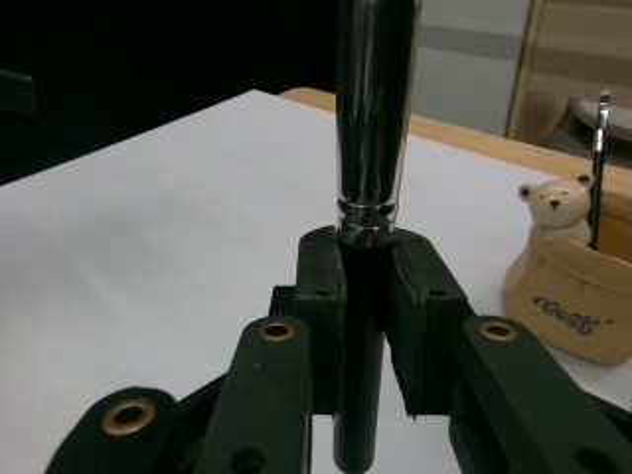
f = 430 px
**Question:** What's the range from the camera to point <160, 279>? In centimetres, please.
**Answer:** About 33.2cm

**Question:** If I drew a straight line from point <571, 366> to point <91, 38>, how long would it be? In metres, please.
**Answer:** About 1.163m

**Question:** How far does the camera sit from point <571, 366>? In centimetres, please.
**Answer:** About 24.3cm

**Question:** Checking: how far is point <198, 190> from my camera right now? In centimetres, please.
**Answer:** About 43.5cm

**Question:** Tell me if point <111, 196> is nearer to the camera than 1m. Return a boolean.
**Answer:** True

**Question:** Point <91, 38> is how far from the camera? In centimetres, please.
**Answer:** About 101.6cm

